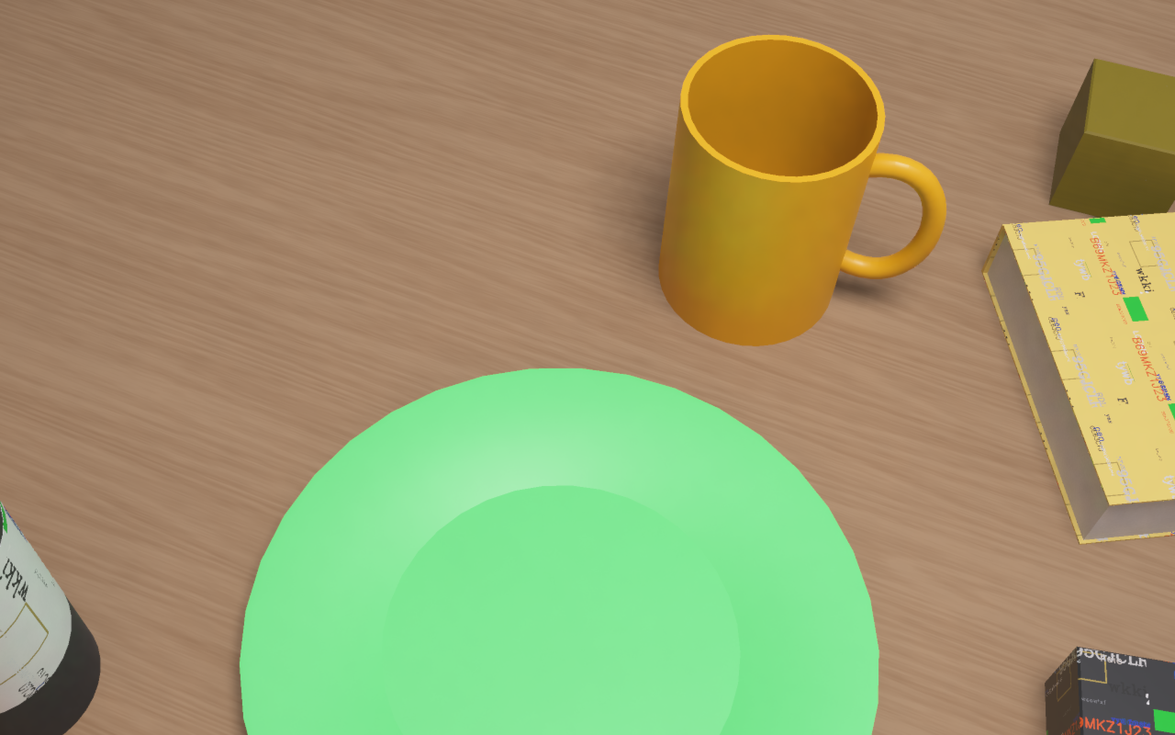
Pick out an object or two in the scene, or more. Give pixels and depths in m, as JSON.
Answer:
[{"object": "block", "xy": [1117, 144], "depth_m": 0.620}]

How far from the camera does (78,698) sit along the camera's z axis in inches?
19.47

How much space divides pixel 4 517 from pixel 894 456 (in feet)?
1.17

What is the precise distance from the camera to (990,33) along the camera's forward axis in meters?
0.73

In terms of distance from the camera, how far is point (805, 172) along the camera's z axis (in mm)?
617

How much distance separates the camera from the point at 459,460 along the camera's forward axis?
55.8 cm

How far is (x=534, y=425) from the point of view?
1.864ft

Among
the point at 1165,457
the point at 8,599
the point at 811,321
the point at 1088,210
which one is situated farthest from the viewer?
the point at 1088,210

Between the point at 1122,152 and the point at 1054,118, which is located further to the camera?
the point at 1054,118

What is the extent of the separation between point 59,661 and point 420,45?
379 millimetres

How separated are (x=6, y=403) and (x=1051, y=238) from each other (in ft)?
1.54

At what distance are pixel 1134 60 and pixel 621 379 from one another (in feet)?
1.19

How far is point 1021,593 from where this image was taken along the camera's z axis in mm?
545

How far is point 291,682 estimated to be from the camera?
499mm

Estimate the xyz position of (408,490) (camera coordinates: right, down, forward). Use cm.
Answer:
(-7.4, 5.1, 55.0)

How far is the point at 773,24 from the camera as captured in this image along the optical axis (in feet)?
2.40

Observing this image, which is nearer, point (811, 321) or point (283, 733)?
point (283, 733)

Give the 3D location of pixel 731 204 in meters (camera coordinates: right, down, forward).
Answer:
(0.058, -0.066, 0.536)
